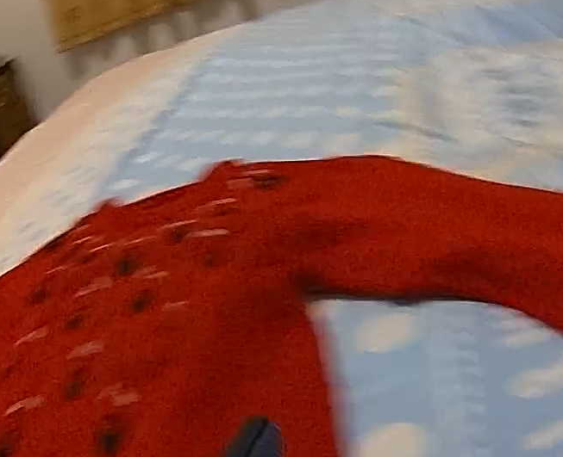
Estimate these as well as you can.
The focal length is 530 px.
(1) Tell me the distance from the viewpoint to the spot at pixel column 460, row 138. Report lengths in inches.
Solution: 16.2 inches
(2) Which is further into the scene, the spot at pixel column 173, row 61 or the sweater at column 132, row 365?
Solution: the spot at pixel column 173, row 61
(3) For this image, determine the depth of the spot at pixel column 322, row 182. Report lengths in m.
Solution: 0.412 meters
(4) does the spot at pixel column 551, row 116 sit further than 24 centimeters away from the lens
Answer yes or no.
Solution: yes
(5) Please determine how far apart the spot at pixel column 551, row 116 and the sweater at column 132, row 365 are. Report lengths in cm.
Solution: 37.5 centimeters
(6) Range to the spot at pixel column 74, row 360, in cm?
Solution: 33.7 centimeters
